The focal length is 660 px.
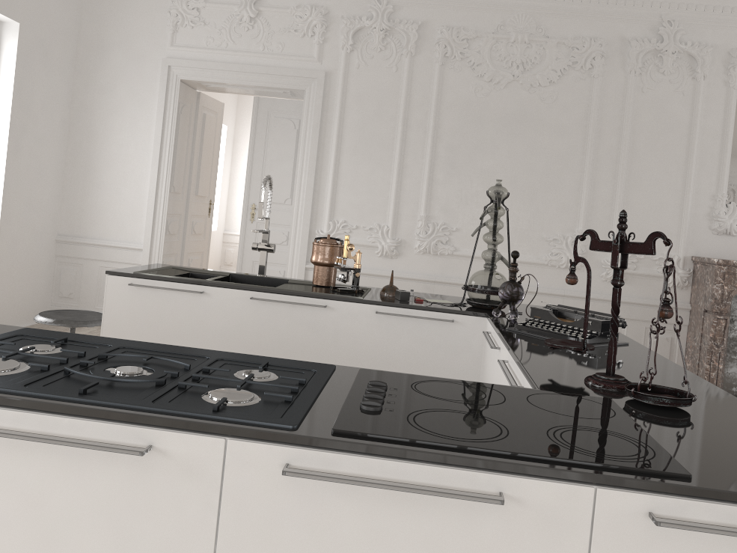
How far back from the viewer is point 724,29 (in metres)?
5.69

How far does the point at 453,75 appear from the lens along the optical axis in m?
5.93

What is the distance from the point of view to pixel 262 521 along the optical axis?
1.19 meters

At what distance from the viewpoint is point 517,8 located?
582 cm

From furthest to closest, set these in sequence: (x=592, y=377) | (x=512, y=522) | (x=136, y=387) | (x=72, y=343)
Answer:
(x=592, y=377)
(x=72, y=343)
(x=136, y=387)
(x=512, y=522)

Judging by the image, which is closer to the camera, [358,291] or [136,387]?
[136,387]

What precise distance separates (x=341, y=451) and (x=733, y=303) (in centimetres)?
584

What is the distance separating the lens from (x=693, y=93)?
576cm

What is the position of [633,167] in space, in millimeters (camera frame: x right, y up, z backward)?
(2375, 978, -5856)

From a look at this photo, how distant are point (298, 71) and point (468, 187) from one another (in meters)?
1.90

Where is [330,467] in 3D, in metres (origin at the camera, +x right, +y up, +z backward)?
(-0.07, -0.33, -1.17)

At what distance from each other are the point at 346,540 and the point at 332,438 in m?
0.17

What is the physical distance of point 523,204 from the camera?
5.97m

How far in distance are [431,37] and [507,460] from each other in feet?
17.7

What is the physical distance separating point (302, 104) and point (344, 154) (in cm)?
95

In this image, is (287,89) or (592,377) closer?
(592,377)

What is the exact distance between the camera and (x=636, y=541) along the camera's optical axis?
1.13 meters

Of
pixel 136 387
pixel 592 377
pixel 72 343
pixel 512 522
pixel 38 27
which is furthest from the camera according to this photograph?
pixel 38 27

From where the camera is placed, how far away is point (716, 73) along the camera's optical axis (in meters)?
5.73

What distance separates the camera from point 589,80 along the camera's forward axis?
229 inches

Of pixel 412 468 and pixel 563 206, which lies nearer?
pixel 412 468

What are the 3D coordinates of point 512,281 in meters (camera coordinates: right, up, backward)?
(0.67, -0.02, -3.06)

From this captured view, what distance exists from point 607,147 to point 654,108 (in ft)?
1.75
